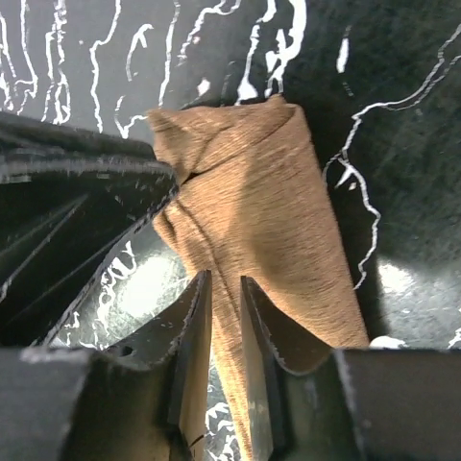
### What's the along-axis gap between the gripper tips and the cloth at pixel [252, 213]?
1.2 centimetres

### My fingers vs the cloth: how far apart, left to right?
right: 1.1 centimetres

